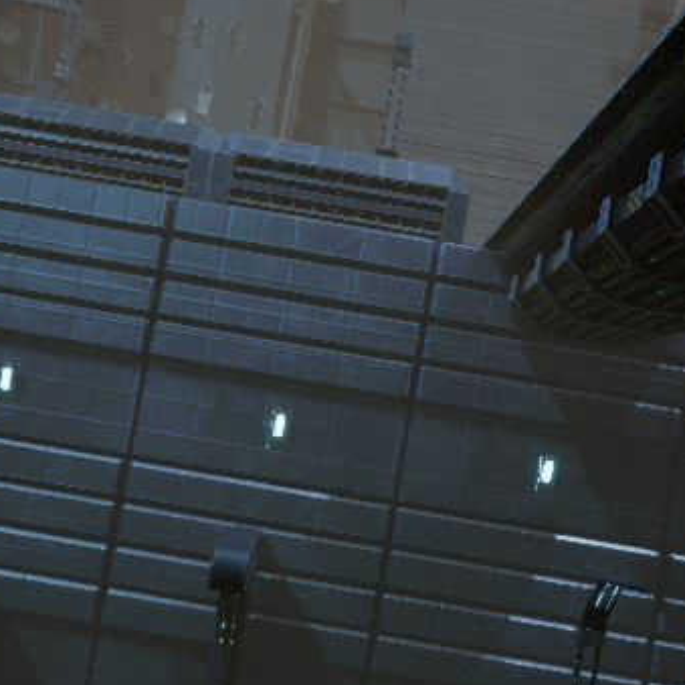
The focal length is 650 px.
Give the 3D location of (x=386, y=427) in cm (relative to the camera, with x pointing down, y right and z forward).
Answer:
(198, 95, 1442)

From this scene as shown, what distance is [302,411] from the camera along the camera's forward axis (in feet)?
47.0

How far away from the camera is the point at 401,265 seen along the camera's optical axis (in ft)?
48.9

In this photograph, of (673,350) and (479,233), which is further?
(479,233)

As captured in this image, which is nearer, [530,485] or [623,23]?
[530,485]

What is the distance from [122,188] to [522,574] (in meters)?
12.3

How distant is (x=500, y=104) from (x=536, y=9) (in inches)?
164

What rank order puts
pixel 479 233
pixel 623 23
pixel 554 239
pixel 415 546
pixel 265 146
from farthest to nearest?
pixel 623 23
pixel 479 233
pixel 265 146
pixel 415 546
pixel 554 239

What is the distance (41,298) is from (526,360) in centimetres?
1090

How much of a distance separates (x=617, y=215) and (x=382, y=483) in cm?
710

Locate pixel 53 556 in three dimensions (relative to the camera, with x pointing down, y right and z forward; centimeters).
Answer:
(468, -631, 1312)

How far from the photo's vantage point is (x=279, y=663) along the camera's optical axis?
43.5ft

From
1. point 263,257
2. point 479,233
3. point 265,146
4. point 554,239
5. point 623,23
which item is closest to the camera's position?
point 554,239

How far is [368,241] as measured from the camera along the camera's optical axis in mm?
14953

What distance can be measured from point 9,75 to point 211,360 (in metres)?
19.3

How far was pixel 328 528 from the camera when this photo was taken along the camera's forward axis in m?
13.7

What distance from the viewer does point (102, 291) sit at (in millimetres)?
14288

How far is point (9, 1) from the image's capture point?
89.0 feet

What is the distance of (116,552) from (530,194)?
11018mm

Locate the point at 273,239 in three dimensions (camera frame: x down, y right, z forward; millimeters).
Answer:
(-2179, -1585, 14800)

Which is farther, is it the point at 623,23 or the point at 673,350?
the point at 623,23

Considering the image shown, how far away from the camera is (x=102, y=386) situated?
14102 mm

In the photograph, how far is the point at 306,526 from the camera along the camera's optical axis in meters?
13.7
